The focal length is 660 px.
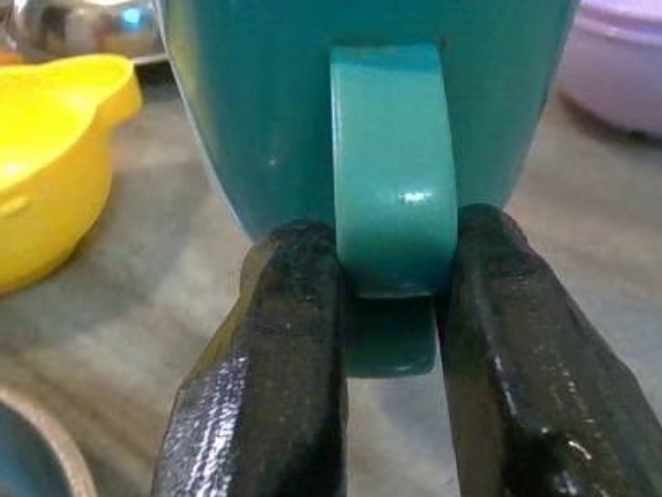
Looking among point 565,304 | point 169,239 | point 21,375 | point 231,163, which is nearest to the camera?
point 565,304

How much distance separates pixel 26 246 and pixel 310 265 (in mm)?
185

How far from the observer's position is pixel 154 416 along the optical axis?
0.208m

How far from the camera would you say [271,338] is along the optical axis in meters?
0.067

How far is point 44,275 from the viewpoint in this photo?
261 mm

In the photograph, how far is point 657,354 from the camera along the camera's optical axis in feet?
0.664

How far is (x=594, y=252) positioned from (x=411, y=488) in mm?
117

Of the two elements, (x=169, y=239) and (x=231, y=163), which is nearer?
(x=231, y=163)

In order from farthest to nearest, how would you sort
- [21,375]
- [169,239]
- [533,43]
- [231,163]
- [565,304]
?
[169,239] > [21,375] > [231,163] > [533,43] > [565,304]

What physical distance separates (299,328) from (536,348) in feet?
0.079

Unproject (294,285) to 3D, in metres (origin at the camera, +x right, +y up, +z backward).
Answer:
(-0.004, -0.004, -0.077)

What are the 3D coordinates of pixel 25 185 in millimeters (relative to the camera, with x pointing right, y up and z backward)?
(-100, 21, -219)

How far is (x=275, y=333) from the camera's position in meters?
0.068

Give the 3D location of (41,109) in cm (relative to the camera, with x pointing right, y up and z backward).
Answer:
(-12.6, 6.1, -28.8)

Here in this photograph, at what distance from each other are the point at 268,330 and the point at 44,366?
18.6 cm

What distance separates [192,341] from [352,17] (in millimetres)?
165

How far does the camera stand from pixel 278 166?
0.115 meters

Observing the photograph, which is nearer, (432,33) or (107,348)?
(432,33)

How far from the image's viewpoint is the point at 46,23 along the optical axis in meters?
0.377

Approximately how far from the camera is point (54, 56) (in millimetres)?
378

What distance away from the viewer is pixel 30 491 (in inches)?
6.80

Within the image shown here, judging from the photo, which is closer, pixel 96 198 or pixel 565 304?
pixel 565 304
